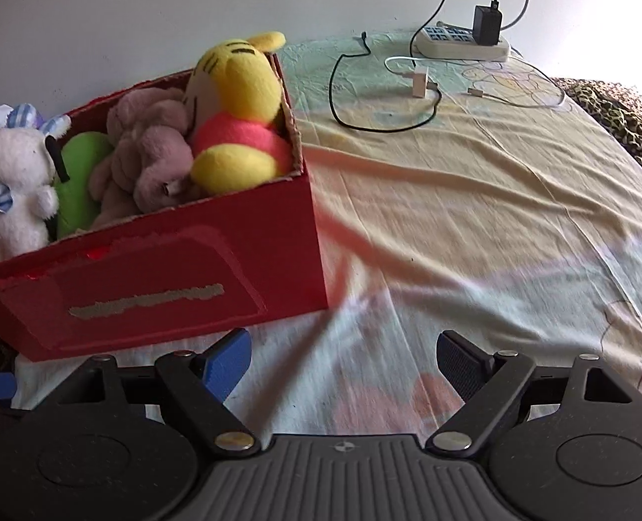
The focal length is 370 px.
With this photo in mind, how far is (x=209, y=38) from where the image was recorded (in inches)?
22.71

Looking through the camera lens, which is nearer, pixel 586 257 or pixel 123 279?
pixel 123 279

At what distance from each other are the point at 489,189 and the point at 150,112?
0.306 meters

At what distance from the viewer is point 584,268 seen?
0.269 metres

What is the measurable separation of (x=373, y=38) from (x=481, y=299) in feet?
1.855

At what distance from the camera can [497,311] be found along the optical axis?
256mm

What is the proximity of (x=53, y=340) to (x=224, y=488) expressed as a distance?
27.7cm

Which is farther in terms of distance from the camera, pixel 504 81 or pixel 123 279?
pixel 504 81

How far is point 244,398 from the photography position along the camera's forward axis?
9.29 inches

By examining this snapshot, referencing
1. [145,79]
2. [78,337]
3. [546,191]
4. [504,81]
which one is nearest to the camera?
[78,337]

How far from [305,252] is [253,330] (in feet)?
0.279

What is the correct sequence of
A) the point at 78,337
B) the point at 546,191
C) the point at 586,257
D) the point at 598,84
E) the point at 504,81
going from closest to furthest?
the point at 78,337 < the point at 586,257 < the point at 546,191 < the point at 504,81 < the point at 598,84

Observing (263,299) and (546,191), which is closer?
(263,299)

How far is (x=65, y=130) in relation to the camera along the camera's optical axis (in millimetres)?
255

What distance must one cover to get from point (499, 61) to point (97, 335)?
0.681 metres

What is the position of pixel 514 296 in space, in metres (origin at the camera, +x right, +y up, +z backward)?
(0.151, -0.030, -0.263)

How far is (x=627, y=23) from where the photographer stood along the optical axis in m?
0.590

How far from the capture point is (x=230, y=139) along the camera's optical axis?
0.206 m

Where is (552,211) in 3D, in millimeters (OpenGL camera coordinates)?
(227, 47, -313)

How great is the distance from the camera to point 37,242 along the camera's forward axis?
19.8 centimetres

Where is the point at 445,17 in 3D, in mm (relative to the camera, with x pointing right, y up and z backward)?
(247, 495, -608)

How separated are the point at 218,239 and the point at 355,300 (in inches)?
4.78

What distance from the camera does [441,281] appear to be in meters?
0.276
